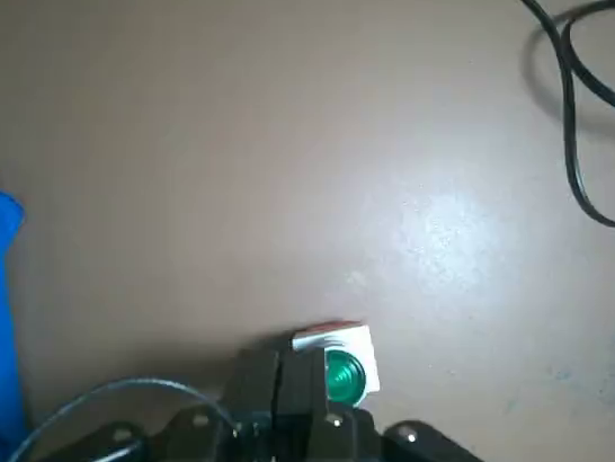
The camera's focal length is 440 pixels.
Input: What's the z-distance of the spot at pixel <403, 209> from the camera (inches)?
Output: The camera is 10 in from the spot at pixel <403, 209>.
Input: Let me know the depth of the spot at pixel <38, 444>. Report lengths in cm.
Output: 25 cm or so.
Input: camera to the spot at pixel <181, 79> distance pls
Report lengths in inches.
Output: 10 in.
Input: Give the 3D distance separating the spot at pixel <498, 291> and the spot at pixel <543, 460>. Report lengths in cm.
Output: roughly 10 cm
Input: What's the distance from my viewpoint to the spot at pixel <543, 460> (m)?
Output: About 0.24 m from the camera.
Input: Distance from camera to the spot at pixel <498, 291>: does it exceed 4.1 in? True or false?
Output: True.
